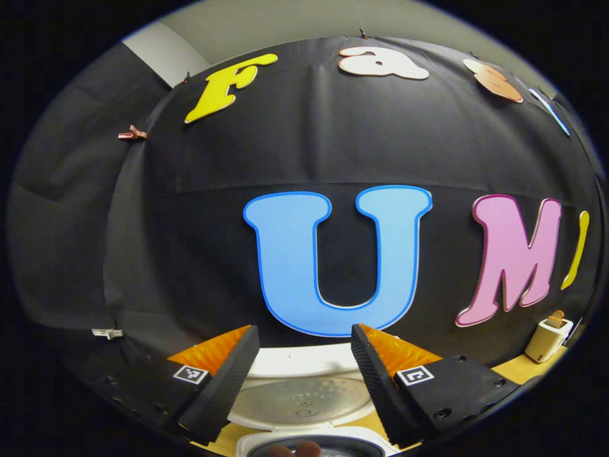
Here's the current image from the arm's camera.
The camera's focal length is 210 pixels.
Prompt: Estimate depth: the surface at (137, 188).
A. 766 millimetres
B. 431 millimetres
Response: B

Prompt: Based on this photo, what's the distance between the surface at (137, 188) and the surface at (294, 231)?
A. 496 millimetres
B. 1040 millimetres
C. 113 millimetres
D. 236 millimetres
Response: A

Prompt: Roughly how far is the surface at (239, 255) from the surface at (451, 119) in the actual scene?
A. 1434 millimetres
B. 533 millimetres
C. 2350 millimetres
D. 874 millimetres
Response: B

Prompt: From the camera, how far is the surface at (294, 231)?
A. 87 millimetres
B. 336 millimetres
C. 171 millimetres
D. 659 millimetres
Response: B

Prompt: Give me the depth of the surface at (239, 255).
A. 165 millimetres
B. 531 millimetres
C. 360 millimetres
D. 244 millimetres
Response: C

Prompt: So is the surface at (154, 260) further from the camera than 300 millimetres, would you say?
A. Yes
B. No
Response: A

Prompt: depth from camera for the surface at (306, 242)
A. 688 millimetres
B. 332 millimetres
Response: B

